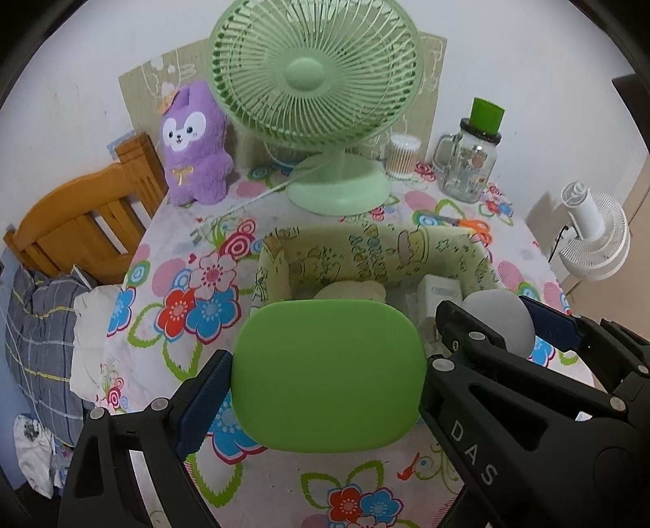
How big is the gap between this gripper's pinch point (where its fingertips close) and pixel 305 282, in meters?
0.13

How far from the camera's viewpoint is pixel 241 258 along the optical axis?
31.6cm

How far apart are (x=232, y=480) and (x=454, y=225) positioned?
17.30 inches

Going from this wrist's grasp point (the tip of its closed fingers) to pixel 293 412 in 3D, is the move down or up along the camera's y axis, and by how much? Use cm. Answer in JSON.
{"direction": "down", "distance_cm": 2.0}

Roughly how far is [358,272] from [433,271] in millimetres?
80

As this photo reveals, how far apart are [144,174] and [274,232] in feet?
1.33

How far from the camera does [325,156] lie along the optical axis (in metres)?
0.34

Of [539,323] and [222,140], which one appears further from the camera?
[222,140]

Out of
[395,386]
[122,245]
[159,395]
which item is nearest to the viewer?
[395,386]

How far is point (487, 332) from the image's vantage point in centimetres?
8.5

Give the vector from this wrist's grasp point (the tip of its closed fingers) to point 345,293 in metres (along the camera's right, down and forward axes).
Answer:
(0.016, -0.026, 0.106)

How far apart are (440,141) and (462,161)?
0.06 meters

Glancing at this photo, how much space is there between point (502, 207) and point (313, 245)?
1.338 feet

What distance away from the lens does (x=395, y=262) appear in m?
0.23

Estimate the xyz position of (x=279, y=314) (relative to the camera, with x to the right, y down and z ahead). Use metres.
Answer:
(-0.023, 0.014, 0.116)

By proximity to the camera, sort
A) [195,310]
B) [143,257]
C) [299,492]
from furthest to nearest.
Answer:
1. [143,257]
2. [195,310]
3. [299,492]

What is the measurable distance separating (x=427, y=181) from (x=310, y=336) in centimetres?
42.0

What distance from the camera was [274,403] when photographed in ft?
0.32

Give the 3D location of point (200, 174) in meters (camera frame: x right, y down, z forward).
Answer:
(-0.205, -0.176, 0.336)

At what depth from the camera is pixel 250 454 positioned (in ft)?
0.61

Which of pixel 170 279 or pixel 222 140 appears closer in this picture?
pixel 170 279

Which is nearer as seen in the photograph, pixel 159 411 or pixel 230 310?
pixel 159 411

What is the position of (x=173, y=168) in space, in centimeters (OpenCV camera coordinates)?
(-25.5, -19.0, 32.2)

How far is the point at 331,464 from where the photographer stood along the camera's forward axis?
184 millimetres

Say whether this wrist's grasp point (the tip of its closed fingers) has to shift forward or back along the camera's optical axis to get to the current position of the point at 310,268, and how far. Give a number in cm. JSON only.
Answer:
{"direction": "forward", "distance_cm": 10.7}

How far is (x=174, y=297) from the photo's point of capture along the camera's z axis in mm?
283

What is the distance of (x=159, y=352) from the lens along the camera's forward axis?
0.24 m
